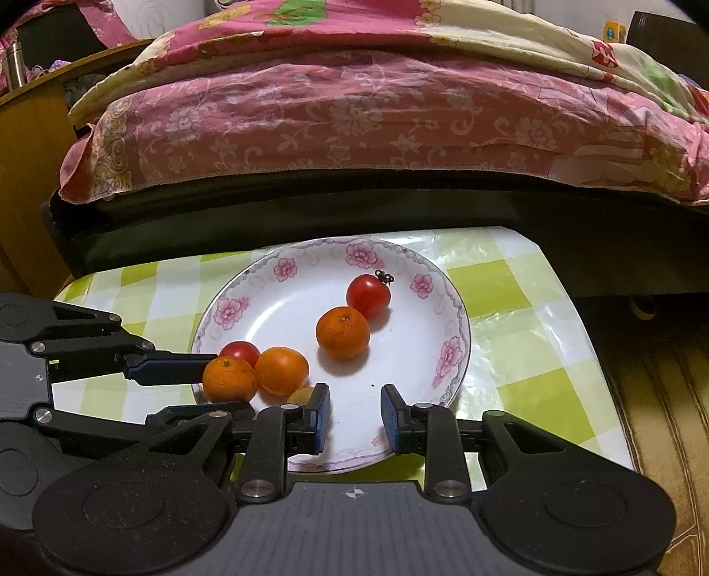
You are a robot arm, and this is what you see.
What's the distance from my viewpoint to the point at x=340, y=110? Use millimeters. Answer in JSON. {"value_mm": 238}
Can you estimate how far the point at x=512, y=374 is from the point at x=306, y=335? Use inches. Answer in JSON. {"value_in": 5.8}
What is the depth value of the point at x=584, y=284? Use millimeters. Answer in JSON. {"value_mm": 342}
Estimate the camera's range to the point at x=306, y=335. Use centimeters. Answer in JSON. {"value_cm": 23.7}
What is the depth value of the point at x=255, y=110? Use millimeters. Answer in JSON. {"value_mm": 240}
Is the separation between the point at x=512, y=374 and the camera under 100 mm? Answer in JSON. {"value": false}
